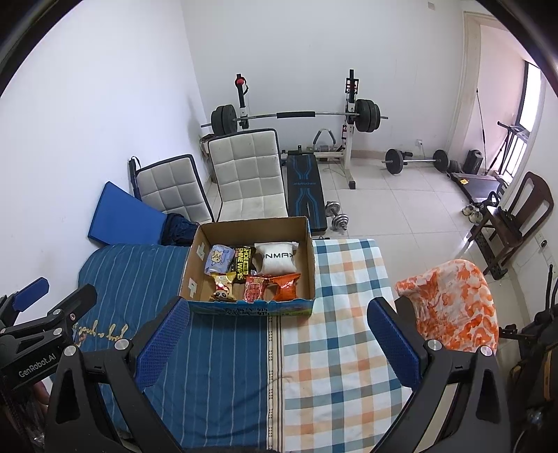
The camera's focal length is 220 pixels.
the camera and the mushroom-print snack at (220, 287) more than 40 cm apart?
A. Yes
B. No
A. Yes
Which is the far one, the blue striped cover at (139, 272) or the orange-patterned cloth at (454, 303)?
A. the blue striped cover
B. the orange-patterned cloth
A. the blue striped cover
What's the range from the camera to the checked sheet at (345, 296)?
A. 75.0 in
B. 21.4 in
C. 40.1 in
B. 21.4 in
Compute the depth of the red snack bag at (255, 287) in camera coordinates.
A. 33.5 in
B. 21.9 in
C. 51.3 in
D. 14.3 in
B. 21.9 in
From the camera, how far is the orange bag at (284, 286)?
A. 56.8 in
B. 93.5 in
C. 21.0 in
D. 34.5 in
C. 21.0 in
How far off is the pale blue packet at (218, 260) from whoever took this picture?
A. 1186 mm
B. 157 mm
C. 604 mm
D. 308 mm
C. 604 mm
